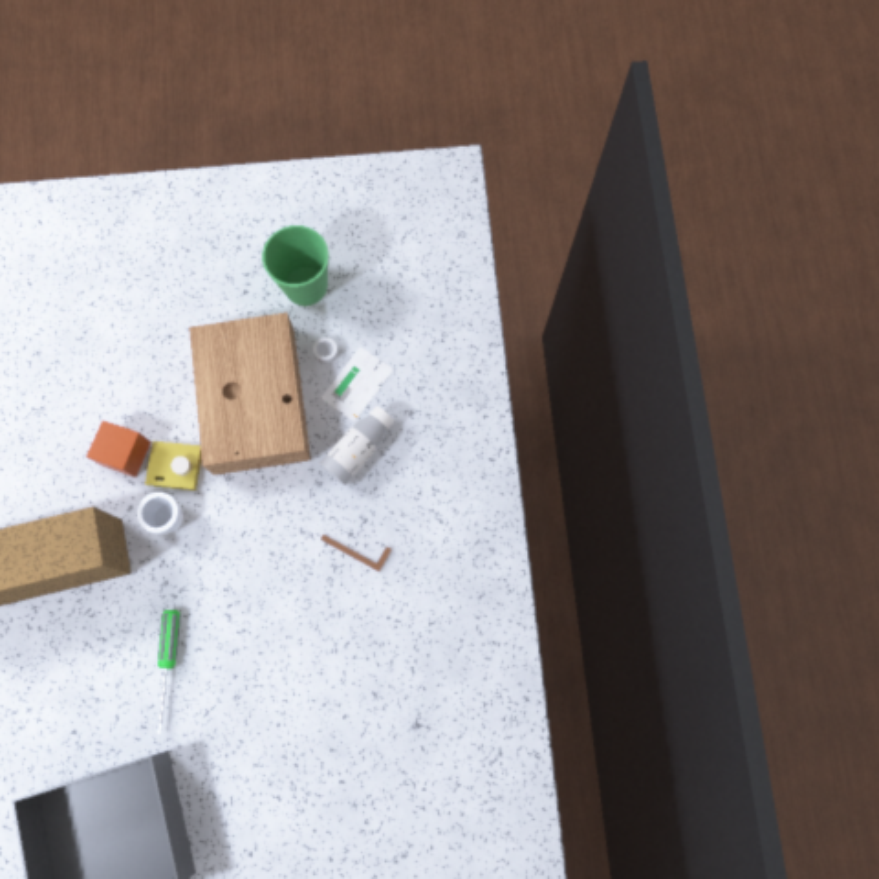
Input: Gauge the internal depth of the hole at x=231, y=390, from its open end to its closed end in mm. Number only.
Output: 12
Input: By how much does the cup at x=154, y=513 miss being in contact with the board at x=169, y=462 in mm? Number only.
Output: 14
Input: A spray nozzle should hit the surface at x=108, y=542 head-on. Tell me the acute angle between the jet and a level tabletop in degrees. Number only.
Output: 0
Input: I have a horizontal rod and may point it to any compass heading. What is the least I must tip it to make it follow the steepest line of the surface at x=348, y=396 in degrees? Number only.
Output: 0
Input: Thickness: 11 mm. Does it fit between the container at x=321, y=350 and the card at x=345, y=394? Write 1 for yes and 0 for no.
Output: 1
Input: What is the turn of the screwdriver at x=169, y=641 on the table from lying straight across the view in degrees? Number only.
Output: 88
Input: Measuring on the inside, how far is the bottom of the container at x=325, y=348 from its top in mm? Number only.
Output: 12
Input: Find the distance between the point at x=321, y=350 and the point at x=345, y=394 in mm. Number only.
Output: 67
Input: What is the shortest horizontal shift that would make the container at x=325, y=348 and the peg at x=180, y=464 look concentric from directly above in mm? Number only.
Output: 232
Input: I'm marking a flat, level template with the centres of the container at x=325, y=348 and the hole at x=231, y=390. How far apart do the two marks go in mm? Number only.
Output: 128
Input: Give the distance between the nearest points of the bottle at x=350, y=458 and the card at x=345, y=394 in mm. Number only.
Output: 15
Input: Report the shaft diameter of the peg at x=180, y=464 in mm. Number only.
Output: 22
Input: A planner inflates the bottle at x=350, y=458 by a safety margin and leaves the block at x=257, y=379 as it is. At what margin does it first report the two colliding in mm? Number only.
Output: 16
